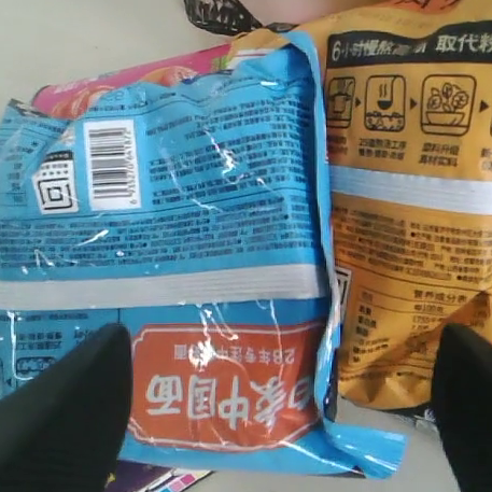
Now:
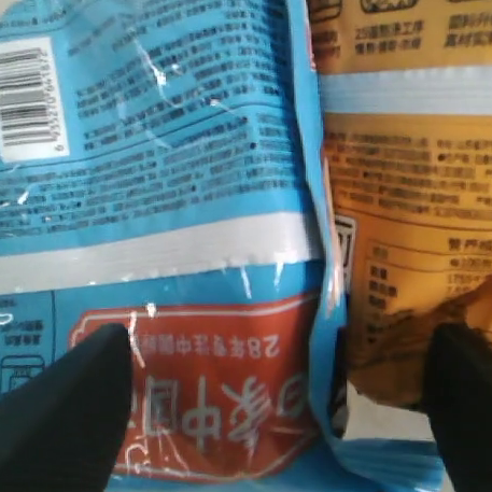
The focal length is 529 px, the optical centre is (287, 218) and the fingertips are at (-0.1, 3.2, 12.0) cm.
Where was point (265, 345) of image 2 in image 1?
[285, 355]
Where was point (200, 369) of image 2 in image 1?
[234, 371]
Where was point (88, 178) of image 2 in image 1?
[153, 225]
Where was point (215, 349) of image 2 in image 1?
[247, 357]
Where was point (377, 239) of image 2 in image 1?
[365, 286]
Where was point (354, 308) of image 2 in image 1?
[345, 335]
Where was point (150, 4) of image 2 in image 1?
[219, 112]
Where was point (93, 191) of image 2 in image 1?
[157, 235]
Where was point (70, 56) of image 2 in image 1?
[147, 135]
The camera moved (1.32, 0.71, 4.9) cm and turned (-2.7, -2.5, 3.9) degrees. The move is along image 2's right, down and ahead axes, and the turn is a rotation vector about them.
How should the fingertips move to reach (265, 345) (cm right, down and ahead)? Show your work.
Same point in image 1: (285, 355)
Lens distortion: small
Without the rotation = (285, 355) rotated by (2.7, 2.5, -3.9) degrees = (316, 328)
Disparity in x = 316 − 265 = 51 px
Pixels from centre = 316 − 287 = 29 px
Depth = (focal length × move right − pixels from centre × move ahead) / disparity = (529 × 1.32 − 29 × 4.9) / 51 = (698.28 − 142.1) / 51 = 556.18 / 51 = 10.9 cm
Right of the camera = (x − centre x) × depth / focal length = (265 − 287) × 10.9 / 529 = -0.5 cm
Down from the camera = (y − centre y) × depth / focal length = (345 − 218) × 10.9 / 529 = 2.6 cm
From the fingertips = (right, down, depth) − fingertips = (-0.5, 2.6, 10.9) − (-0.1, 3.2, 12.0) = (-0.4, -0.6, -1.1) cm
Between the fingers? yes
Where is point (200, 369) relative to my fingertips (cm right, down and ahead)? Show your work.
Same point in image 1: (234, 371)
Lens distortion: small
Without the rotation = (234, 371) rotated by (2.7, 2.5, -3.9) degrees = (267, 346)
Disparity in x = 267 − 200 = 67 px
Pixels from centre = 267 − 287 = -20 px
Depth = (focal length × move right − pixels from centre × move ahead) / disparity = (529 × 1.32 − (-20) × 4.9) / 67 = (698.28 − (-98)) / 67 = 796.28 / 67 = 11.9 cm
Right of the camera = (x − centre x) × depth / focal length = (200 − 287) × 11.9 / 529 = -2.0 cm
Down from the camera = (y − centre y) × depth / focal length = (369 − 218) × 11.9 / 529 = 3.4 cm
From the fingertips = (right, down, depth) − fingertips = (-2.0, 3.4, 11.9) − (-0.1, 3.2, 12.0) = (-1.9, 0.2, -0.1) cm
Between the fingers? yes
